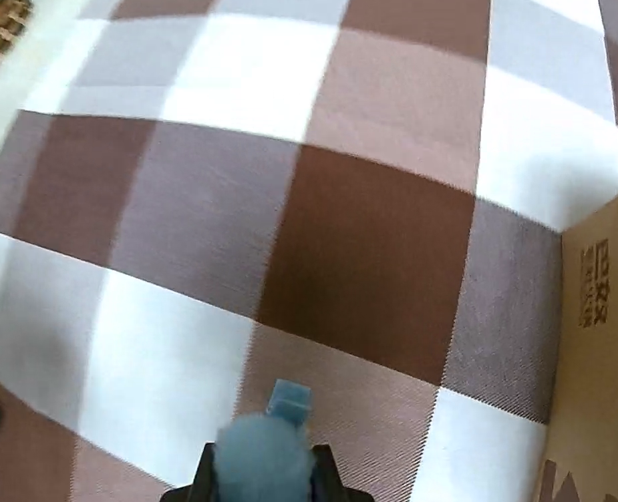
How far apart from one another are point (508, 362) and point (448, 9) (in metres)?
0.209

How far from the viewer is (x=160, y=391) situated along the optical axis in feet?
0.599

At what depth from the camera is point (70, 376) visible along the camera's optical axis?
19.1cm

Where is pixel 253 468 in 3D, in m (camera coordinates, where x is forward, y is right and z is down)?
(0.097, -0.014, 0.057)

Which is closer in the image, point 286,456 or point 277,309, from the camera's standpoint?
point 286,456

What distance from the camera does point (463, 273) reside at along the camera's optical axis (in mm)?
179

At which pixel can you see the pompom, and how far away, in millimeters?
[264,496], 92 millimeters

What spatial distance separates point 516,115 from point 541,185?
41 mm

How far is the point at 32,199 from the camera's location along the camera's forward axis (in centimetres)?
22.7

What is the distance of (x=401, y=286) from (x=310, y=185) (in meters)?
0.064

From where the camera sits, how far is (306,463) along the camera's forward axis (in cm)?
10.1

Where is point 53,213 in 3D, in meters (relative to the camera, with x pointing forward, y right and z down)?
(0.219, -0.156, -0.031)

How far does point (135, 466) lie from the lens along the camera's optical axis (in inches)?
6.86

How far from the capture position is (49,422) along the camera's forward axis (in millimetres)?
187

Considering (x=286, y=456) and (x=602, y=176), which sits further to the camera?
(x=602, y=176)

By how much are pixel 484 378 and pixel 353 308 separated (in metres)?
0.068

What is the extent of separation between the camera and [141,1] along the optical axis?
259mm
